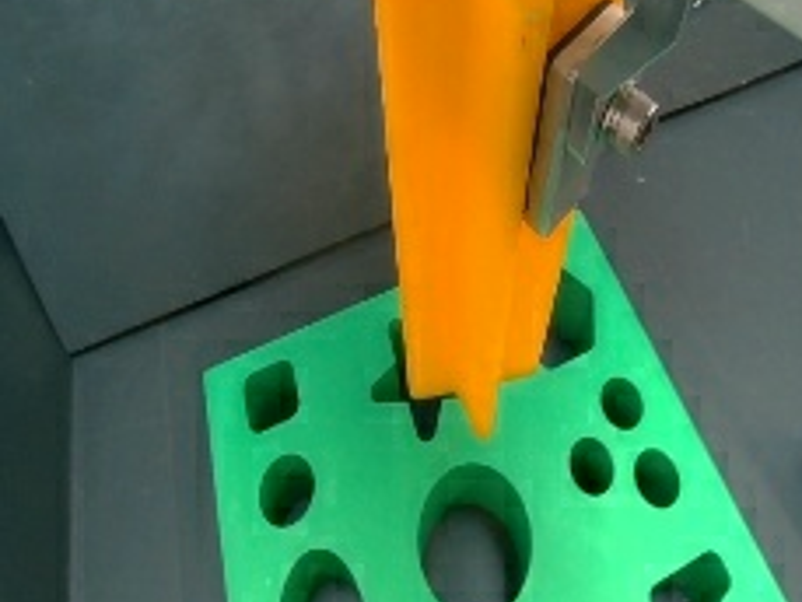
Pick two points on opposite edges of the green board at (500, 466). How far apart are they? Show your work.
Physical span ≈ 23.6 cm
Edge pixels: (219, 496), (703, 445)
Span in the image = √((703 − 219)² + (496 − 445)²) = 487 px
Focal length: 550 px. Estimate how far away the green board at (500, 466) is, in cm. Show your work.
Depth = focal length × physical span / span in the image = 550 × 23.6 / 487 = 26.7 cm
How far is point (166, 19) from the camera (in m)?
0.33
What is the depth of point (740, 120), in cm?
44.5
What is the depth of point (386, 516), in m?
0.26
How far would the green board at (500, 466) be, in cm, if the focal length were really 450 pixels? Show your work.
Depth = focal length × physical span / span in the image = 450 × 23.6 / 487 = 21.8 cm
